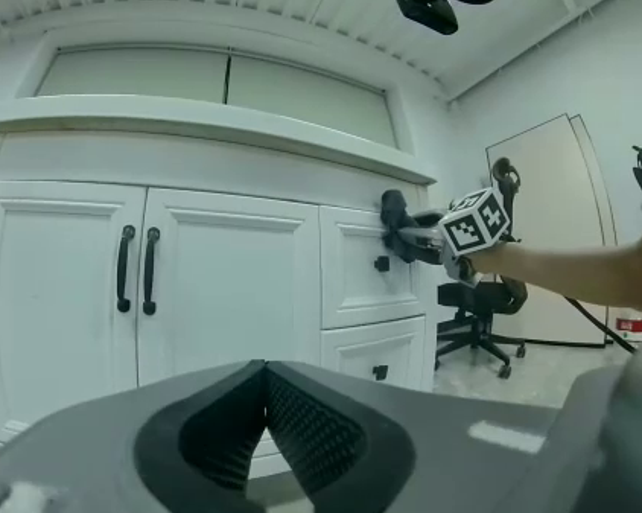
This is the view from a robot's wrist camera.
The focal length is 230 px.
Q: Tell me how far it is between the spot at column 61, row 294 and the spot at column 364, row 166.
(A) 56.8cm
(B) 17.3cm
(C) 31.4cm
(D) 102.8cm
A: (A) 56.8cm
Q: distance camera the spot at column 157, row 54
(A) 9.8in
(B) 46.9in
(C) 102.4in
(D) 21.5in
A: (B) 46.9in
